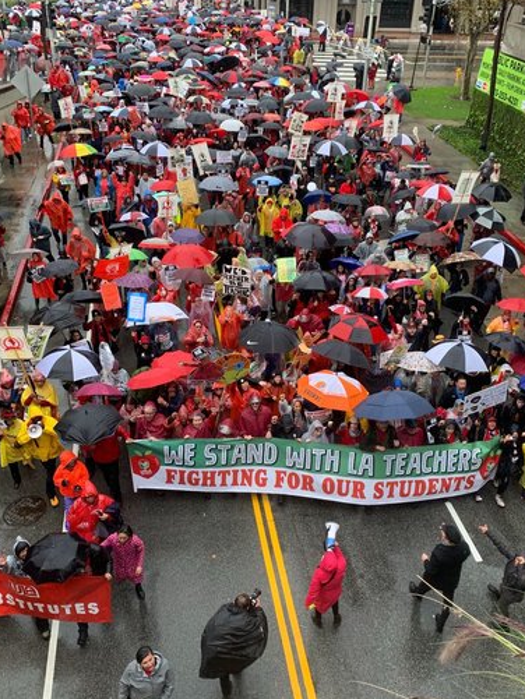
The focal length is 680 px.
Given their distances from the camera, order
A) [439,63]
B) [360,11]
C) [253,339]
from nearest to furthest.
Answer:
[253,339] < [439,63] < [360,11]

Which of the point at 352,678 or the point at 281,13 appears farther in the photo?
the point at 281,13

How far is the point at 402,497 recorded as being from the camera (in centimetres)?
939

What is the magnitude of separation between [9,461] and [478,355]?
679 centimetres

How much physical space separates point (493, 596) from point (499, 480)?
196cm

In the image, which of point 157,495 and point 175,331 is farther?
point 175,331

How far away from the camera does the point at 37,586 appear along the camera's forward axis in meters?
7.33

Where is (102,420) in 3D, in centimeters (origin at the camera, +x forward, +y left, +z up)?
(845, 198, -88)

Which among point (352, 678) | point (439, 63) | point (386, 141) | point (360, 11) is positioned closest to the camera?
point (352, 678)

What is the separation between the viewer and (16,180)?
23.3 meters

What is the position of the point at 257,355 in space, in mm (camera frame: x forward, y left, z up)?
(11047, 78, -91)

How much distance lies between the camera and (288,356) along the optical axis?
11.4 m

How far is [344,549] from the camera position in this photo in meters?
8.85

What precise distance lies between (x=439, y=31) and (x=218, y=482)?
2501 inches

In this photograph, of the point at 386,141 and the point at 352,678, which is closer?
the point at 352,678

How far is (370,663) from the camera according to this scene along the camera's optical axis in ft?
24.3

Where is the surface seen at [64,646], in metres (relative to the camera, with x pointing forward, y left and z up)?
(7.56, 2.19, -3.29)

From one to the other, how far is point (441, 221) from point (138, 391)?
903cm

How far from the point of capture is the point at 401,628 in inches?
308

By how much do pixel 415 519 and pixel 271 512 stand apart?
1975mm

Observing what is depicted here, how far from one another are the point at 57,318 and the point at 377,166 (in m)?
12.6

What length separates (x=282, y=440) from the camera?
9155 millimetres

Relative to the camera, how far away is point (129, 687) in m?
6.10
